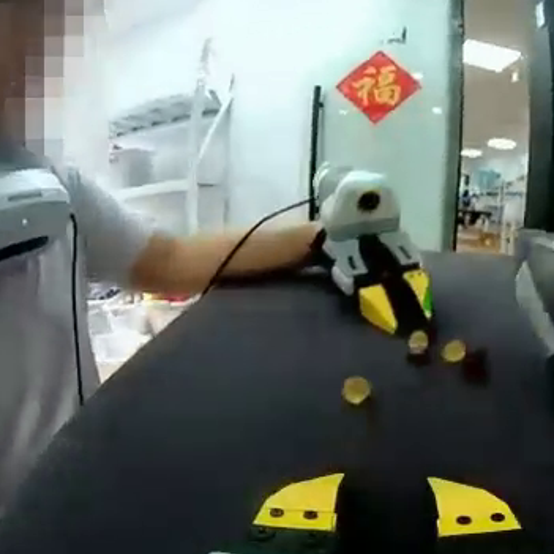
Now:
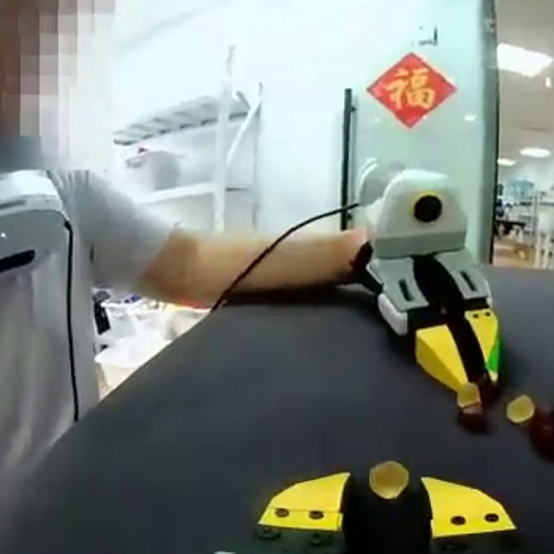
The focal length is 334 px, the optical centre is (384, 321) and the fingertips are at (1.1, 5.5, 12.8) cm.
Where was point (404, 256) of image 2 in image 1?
[352, 238]
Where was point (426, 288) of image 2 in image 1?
[369, 259]
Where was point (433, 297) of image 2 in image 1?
[374, 266]
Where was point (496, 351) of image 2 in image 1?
[428, 299]
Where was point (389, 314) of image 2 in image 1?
[339, 281]
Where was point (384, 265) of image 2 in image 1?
[336, 246]
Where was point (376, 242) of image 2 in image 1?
[329, 228]
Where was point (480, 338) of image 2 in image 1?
[417, 292]
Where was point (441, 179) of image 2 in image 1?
[380, 178]
